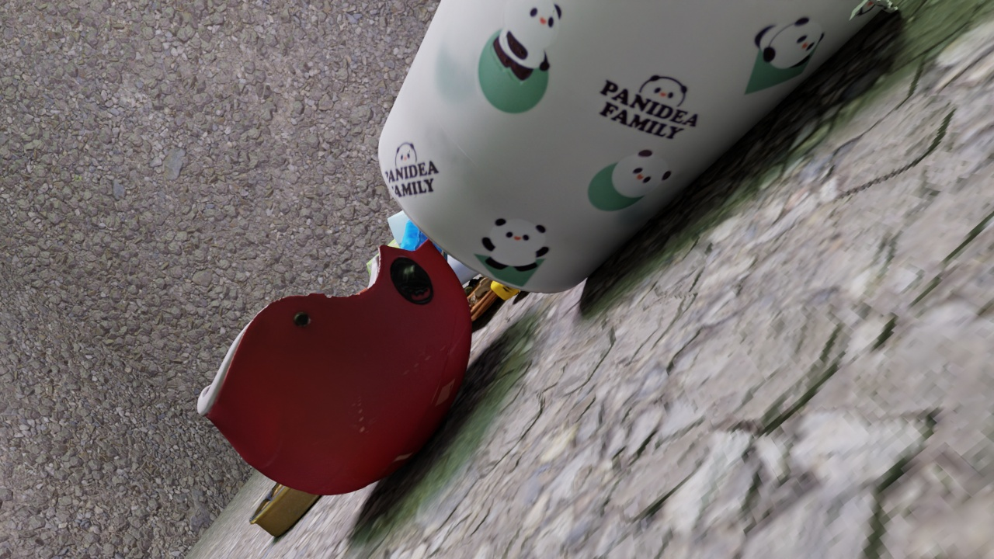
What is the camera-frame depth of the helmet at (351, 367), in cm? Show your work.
Edge pixels: (250, 465), (450, 265)
True size across the view ~ 22.5 cm
Size in pixels = sqrt((450 - 250)**2 + (465 - 265)**2) = 283 px
Focal length ~ 710 px
Depth = focal length * true size / size in pixels = 710 * 22.5 / 283 = 56.4 cm
